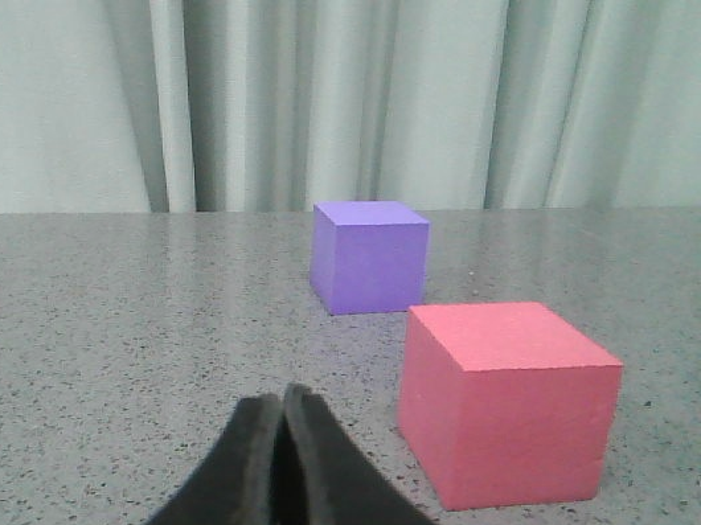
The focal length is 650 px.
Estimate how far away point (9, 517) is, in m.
0.234
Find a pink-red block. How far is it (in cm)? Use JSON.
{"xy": [505, 401], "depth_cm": 22.9}
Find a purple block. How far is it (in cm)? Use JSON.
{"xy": [369, 255], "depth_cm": 40.2}
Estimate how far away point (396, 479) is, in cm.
25.8
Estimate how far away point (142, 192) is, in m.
0.640
